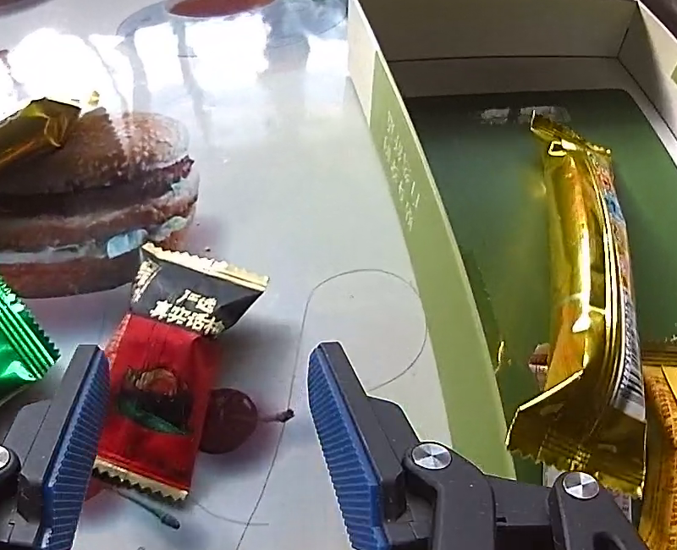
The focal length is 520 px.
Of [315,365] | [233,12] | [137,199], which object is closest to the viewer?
[315,365]

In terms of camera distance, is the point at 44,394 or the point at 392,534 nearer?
the point at 392,534

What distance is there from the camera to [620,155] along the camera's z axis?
187 mm

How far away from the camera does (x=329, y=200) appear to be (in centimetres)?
17.0

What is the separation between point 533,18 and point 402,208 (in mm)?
115

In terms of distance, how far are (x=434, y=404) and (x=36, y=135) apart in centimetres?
15.8

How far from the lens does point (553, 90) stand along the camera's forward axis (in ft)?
0.667

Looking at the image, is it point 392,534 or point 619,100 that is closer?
point 392,534

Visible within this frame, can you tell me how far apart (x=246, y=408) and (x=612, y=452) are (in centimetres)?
9.2

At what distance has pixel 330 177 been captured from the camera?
0.175 meters

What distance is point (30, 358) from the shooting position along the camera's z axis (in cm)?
12.6

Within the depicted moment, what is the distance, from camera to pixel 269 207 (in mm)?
167

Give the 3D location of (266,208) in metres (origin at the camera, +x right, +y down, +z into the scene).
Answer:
(-0.023, -0.021, 0.167)

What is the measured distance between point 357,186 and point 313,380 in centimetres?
7.7

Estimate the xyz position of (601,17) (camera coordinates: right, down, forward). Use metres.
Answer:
(0.130, -0.111, 0.199)

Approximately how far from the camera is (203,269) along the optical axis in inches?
5.59

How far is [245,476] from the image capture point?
0.410 ft
